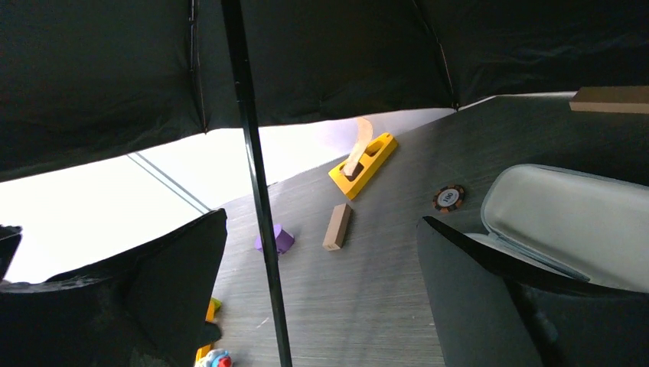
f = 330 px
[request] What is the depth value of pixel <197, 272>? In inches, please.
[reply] 5
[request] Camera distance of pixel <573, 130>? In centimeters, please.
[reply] 35
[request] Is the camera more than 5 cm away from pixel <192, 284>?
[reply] yes
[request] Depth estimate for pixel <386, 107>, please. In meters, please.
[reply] 0.54
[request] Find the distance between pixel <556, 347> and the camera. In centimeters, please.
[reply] 6
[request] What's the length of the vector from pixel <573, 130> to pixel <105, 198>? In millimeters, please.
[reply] 917
